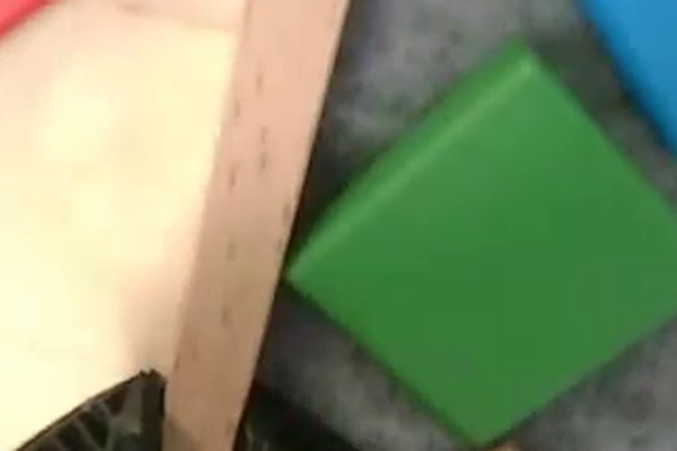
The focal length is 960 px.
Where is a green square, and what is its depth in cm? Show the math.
Location: (500, 251)
Opposite edges: (383, 363), (619, 152)
Span in pixels = √((619 − 383)² + (363 − 152)²) = 317 px
Actual span ≈ 3.4 cm
Depth = focal length × actual span / span in pixels = 960 × 3.4 / 317 = 10.3 cm
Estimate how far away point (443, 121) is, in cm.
9.7
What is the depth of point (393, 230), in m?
0.102
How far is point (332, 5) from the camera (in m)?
0.094
